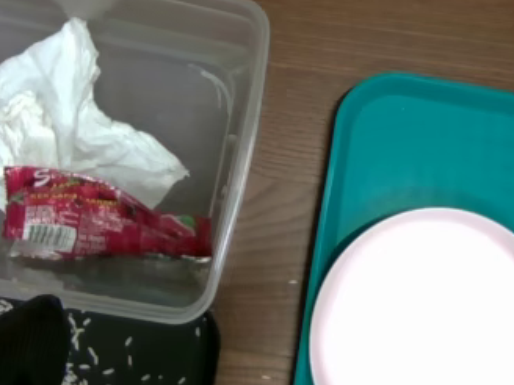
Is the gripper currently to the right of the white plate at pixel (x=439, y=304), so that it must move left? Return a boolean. False
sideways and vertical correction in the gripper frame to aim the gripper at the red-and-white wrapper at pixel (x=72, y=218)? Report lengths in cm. Left: 15.5 cm, then down: 11.5 cm.
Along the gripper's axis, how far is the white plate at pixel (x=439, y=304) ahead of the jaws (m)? About 0.212 m.
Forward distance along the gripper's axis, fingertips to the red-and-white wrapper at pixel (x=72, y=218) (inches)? About 7.9 in.
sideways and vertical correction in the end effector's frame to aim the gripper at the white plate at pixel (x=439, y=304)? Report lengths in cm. Right: 9.3 cm, then down: 19.7 cm.
